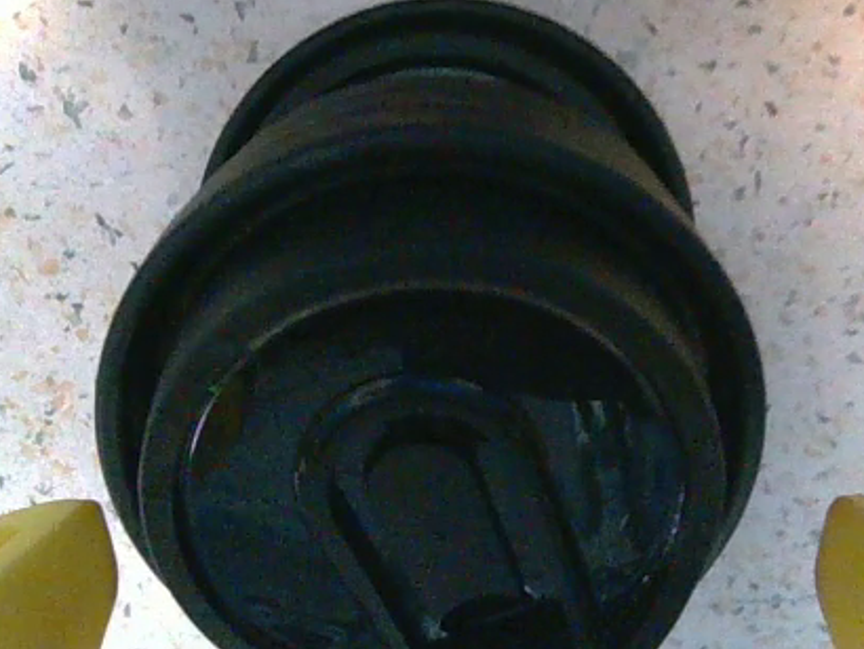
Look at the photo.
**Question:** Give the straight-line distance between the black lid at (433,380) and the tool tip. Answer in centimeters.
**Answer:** 2.3 cm

